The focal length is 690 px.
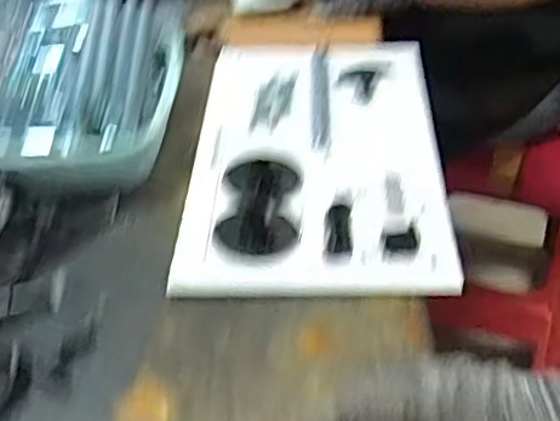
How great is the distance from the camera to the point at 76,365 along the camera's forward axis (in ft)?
1.573

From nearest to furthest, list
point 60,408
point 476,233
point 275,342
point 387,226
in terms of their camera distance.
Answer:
point 60,408 < point 275,342 < point 387,226 < point 476,233

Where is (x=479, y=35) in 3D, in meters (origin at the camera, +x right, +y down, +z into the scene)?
(0.251, -0.220, 0.877)

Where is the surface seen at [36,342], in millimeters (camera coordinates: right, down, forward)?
(-176, 96, 491)

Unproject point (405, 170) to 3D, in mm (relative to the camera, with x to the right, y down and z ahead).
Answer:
(113, -36, 624)

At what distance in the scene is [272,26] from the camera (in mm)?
844

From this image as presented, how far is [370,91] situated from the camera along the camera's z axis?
0.724 metres

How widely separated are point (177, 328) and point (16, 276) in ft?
0.448

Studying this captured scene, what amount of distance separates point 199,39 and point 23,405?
52.2 cm

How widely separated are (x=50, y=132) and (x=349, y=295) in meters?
0.293

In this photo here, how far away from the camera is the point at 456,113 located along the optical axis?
923 millimetres

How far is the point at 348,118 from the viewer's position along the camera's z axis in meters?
0.700

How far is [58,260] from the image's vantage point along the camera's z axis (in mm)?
546

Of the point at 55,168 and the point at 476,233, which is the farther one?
the point at 476,233

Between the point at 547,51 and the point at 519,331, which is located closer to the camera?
the point at 547,51

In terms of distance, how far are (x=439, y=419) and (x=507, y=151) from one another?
0.684 meters

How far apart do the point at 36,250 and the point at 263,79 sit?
35.7 centimetres

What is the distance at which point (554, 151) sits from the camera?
0.999 m

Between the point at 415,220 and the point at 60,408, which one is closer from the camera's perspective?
the point at 60,408

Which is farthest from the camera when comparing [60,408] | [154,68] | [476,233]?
[476,233]

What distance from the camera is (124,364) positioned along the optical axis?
18.96 inches

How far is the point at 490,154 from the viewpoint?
0.969 meters

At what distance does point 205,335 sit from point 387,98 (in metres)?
0.336
